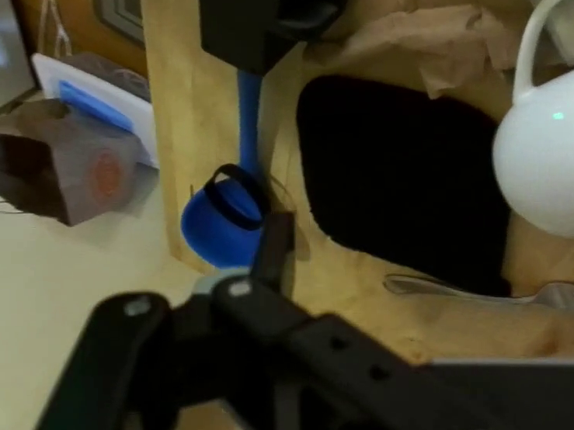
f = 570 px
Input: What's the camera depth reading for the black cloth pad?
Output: 39.4cm
